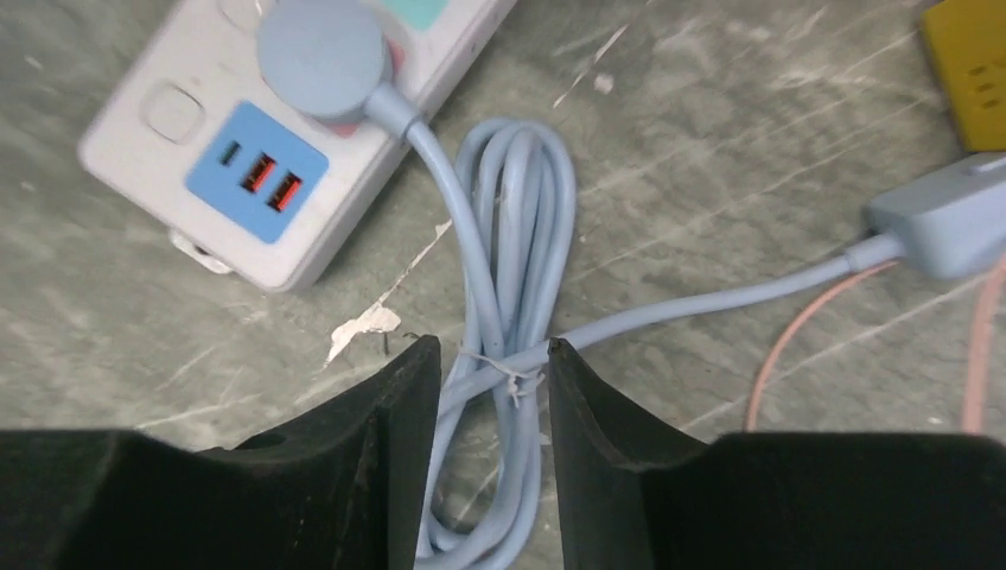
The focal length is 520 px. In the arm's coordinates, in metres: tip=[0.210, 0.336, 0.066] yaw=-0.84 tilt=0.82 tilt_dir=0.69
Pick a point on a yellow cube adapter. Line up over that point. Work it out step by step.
Yellow cube adapter: pixel (975, 38)
Going straight down, the gripper lands at: (493, 333)
Error right in the picture ≈ 0.179 m
Error up in the picture ≈ 0.107 m
Picture right, in the arm's axes = (cos(yaw), sin(yaw)) = (cos(-0.84), sin(-0.84)) = (0.667, -0.745)
Picture up, in the arm's axes = (-sin(yaw), cos(yaw)) = (0.745, 0.667)
Move = error right · picture right + error up · picture up = 0.179 · (0.667, -0.745) + 0.107 · (0.745, 0.667) = (0.199, -0.062) m
New position = tip + move = (0.210, 0.336) + (0.199, -0.062) = (0.409, 0.274) m
Length of the move = √(0.199² + (-0.062)²) = 0.208 m
Lined up before moving (within 0.02 m)? 0.208 ≥ 0.02, so no
